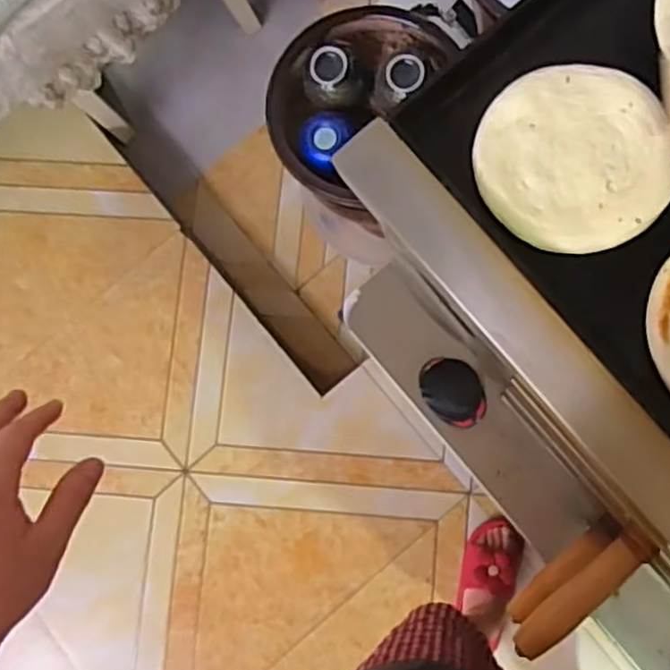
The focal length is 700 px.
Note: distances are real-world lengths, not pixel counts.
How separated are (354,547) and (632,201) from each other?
40.56 inches

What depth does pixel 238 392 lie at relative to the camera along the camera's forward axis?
142.4 centimetres

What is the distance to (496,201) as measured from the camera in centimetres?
45.9

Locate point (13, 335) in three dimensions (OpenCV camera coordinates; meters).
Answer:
(-0.643, 0.007, 1.582)

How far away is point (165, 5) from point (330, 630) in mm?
1191

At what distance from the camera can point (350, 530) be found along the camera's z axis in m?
1.338

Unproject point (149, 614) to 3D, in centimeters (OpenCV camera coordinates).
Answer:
(-33.4, 53.1, 137.6)

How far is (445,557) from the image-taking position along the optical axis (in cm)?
127.7

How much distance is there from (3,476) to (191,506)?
1.012 m

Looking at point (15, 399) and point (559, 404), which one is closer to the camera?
point (559, 404)

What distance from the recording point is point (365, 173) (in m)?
0.458

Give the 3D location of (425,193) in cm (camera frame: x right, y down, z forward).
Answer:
(6.1, -9.0, 44.7)

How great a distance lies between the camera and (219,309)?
4.749 feet

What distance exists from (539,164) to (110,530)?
1.164 m

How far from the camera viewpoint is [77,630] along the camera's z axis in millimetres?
1361

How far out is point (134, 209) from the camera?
1.501 meters

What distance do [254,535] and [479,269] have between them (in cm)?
103.0

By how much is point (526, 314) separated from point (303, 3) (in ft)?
4.534

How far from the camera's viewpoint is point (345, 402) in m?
1.350
